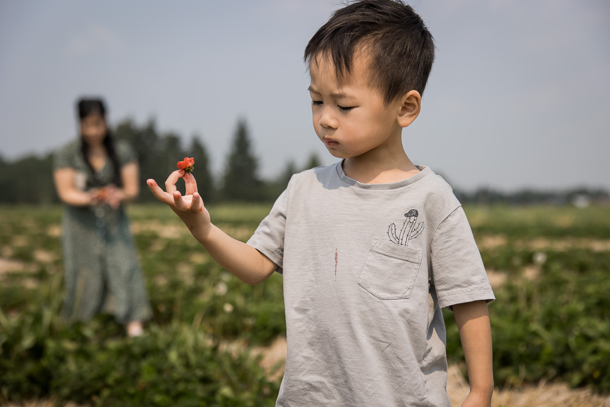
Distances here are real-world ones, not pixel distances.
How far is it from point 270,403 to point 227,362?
513 millimetres

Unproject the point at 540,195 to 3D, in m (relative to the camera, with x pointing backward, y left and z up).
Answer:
(-50.22, -24.36, 0.79)

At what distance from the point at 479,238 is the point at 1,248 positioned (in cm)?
1069

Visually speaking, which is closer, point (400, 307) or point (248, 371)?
point (400, 307)

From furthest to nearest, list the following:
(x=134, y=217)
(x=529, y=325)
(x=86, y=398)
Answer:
(x=134, y=217) → (x=529, y=325) → (x=86, y=398)

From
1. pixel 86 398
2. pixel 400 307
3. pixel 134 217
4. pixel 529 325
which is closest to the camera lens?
pixel 400 307

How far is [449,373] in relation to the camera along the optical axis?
3.30 meters

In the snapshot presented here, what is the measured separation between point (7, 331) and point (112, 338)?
0.78 meters

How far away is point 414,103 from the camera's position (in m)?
1.32

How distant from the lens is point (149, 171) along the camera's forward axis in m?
45.0

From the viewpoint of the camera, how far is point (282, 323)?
402 cm

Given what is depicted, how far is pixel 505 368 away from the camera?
316 centimetres

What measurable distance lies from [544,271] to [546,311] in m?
3.05

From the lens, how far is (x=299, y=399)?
1311 millimetres

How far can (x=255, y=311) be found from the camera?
4180 mm

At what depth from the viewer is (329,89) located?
1.25 meters

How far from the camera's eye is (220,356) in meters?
3.09

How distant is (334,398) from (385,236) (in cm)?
45

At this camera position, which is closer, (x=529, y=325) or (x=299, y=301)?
(x=299, y=301)

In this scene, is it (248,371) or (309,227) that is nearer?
(309,227)

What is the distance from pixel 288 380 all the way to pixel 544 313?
10.6ft

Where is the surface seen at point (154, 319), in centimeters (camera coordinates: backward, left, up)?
(-451, 140, -107)

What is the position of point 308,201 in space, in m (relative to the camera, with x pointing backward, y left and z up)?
(-1.42, -0.01, 0.01)
